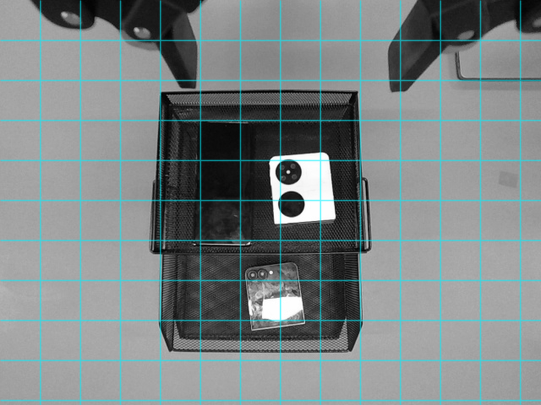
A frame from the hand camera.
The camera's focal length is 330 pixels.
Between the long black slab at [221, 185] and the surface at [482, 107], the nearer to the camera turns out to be the long black slab at [221, 185].
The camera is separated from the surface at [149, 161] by 54.9 cm.
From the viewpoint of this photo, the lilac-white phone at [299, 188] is 39.7 cm away.
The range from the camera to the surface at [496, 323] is 50.9 cm.
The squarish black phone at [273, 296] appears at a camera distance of 43.8 cm.
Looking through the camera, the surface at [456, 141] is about 55.2 cm away.
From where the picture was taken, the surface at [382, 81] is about 56.8 cm away.
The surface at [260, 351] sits 49.5 cm from the camera.
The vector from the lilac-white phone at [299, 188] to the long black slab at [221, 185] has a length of 9.6 cm.
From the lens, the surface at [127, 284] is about 52.1 cm away.
